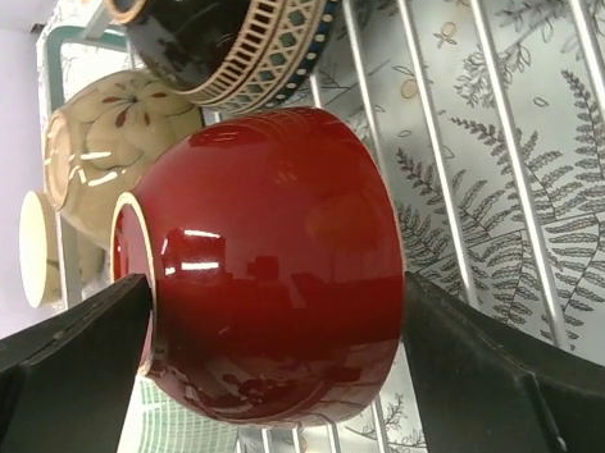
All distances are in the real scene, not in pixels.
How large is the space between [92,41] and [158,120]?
13.9 cm

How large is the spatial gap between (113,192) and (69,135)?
3.6cm

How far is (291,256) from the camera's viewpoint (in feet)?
0.431

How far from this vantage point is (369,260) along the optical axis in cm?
13.7

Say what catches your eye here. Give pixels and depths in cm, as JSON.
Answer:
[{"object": "red bowl", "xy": [265, 255], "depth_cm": 13.1}]

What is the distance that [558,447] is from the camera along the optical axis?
0.067 metres

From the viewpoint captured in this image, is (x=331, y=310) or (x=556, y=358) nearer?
(x=556, y=358)

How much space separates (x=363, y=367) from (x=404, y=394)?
9.2 centimetres

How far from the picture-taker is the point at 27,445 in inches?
2.99

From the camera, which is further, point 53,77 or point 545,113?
point 53,77

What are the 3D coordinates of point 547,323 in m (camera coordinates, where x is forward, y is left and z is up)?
(0.169, -0.081, -0.032)

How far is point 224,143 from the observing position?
0.148m

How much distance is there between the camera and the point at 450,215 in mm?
198

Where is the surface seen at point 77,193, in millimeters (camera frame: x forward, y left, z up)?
(246, 112, 16)

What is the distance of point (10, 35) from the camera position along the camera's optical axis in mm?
742

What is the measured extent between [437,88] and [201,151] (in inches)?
4.23

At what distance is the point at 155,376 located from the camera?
148mm

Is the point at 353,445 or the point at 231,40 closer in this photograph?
the point at 231,40
